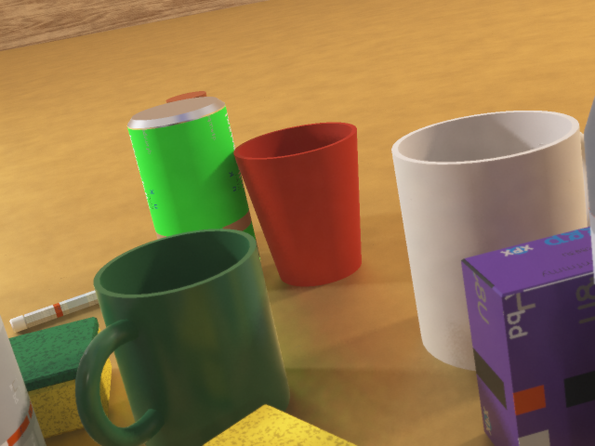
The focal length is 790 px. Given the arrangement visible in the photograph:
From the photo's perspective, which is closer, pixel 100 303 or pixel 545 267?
pixel 545 267

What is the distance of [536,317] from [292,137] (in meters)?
0.295

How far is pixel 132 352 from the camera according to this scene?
34.7cm

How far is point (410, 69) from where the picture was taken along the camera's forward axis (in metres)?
1.202

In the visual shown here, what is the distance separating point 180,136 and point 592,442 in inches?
11.92

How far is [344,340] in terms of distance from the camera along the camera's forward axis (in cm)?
43.4

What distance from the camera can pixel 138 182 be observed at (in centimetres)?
86.3

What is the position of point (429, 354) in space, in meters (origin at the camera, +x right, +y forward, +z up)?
(0.067, 0.402, -0.067)

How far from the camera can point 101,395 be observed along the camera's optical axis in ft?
1.312

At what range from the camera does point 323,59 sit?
4.855 feet

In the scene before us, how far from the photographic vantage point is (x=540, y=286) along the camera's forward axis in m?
0.273

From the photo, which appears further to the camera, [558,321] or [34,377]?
[34,377]

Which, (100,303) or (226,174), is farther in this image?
(226,174)

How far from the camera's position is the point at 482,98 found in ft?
3.034

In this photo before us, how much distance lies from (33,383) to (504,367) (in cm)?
22.8

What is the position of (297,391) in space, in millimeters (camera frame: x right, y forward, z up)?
(0, 393, -84)

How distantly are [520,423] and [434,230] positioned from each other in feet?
0.341
